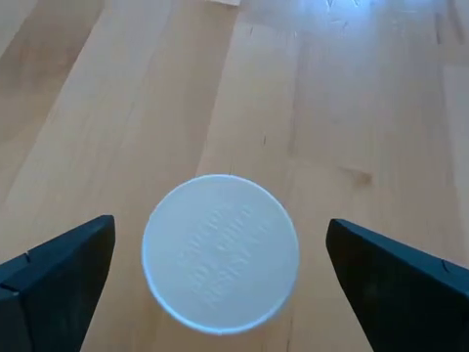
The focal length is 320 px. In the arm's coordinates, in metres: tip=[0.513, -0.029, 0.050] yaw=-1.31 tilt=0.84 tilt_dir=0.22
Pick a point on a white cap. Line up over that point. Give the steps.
White cap: pixel (222, 244)
Where the gripper would land: (222, 234)
Gap right in the picture ≈ -0.003 m
Gap up in the picture ≈ -0.008 m
Picture right, in the arm's axes = (cos(yaw), sin(yaw)) = (cos(-1.31), sin(-1.31)) = (0.258, -0.966)
Picture up, in the arm's axes = (-sin(yaw), cos(yaw)) = (0.966, 0.258)
Move = gap right × picture right + gap up × picture up = -0.003 × (0.258, -0.966) + (-0.008) × (0.966, 0.258) = (-0.009, 0.001) m
New position = tip + move = (0.513, -0.029) + (-0.009, 0.001) = (0.504, -0.028) m
Length of the move = √((-0.009)² + 0.001²) = 0.009 m
Already lined up (within 0.02 m)? 0.009 < 0.02, so yes
